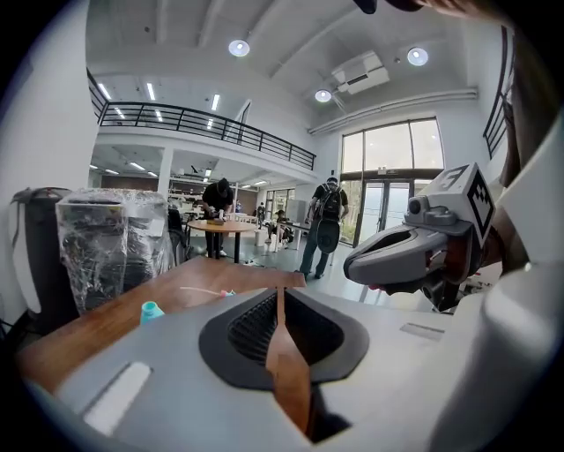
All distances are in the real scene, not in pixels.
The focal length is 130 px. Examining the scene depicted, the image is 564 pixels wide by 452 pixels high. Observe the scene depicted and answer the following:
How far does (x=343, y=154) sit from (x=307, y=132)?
68.37 inches

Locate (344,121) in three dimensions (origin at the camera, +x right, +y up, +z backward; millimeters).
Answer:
(2104, 3433, -3635)

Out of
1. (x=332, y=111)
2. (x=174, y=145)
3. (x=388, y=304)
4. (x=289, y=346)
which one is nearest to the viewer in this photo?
(x=289, y=346)

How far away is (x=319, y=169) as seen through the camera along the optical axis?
16.405 feet

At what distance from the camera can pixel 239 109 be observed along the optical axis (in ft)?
12.045

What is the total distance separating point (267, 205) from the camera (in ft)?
18.796

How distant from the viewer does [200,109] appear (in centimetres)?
305.8

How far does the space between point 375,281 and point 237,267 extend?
2.069 ft

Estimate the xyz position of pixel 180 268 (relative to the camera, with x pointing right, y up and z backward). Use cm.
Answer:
(-45.9, -20.7, -50.3)

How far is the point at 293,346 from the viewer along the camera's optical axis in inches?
9.70

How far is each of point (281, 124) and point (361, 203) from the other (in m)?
3.937

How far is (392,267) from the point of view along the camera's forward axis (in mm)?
89

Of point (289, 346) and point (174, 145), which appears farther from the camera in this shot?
point (174, 145)

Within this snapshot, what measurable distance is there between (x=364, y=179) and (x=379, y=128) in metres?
1.787

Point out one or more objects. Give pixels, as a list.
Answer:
- bottle (152, 309)

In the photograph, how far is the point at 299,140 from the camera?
4.728m

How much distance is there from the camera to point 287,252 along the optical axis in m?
3.335

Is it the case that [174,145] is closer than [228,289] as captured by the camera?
No
